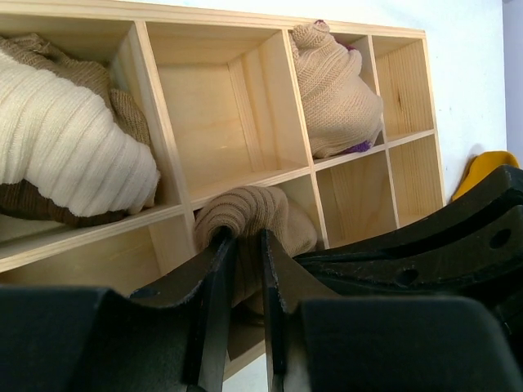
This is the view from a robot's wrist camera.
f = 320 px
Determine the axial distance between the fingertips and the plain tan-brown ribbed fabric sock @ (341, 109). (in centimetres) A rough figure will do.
7 cm
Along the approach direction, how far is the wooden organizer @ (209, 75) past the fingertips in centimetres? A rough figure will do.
10 cm
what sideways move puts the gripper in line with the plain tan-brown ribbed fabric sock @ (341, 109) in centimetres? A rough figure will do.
5 cm right
